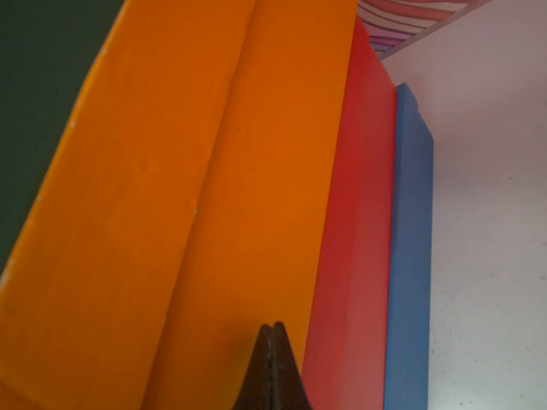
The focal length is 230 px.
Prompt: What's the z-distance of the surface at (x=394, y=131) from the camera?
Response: 9.2 inches

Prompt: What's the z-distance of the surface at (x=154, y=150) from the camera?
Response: 3.0 inches

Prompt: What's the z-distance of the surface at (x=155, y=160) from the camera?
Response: 3.0 inches

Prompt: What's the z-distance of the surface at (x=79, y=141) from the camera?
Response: 2.5 inches

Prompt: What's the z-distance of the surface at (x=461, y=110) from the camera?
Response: 12.9 inches

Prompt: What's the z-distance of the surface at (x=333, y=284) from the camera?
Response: 5.7 inches

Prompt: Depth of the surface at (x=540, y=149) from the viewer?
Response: 10.0 inches

